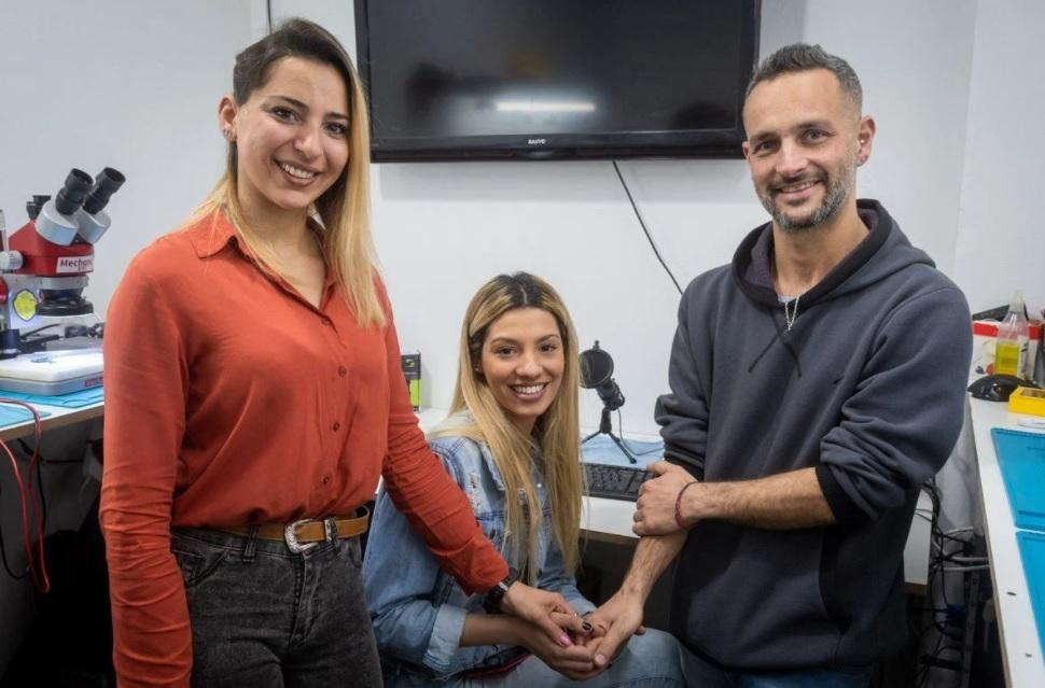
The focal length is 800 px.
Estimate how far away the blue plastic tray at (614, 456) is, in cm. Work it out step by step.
Edge pixels: (581, 447), (662, 455)
Physical size ≈ 25.0 cm
Size in pixels = √((662 − 581)² + (455 − 447)²) = 81 px
Distance = focal length × physical size / size in pixels = 800 × 25.0 / 81 = 246.9 cm
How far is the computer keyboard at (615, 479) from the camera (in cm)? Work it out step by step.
Edge pixels: (583, 469), (648, 476)
Physical size ≈ 17.9 cm
Size in pixels = √((648 − 583)² + (476 − 469)²) = 65 px
Distance = focal length × physical size / size in pixels = 800 × 17.9 / 65 = 220.3 cm
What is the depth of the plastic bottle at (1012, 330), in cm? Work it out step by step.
Edge pixels: (1017, 294), (1007, 375)
Physical size ≈ 21.4 cm
Size in pixels = √((1017 − 1007)² + (375 − 294)²) = 82 px
Distance = focal length × physical size / size in pixels = 800 × 21.4 / 82 = 208.8 cm
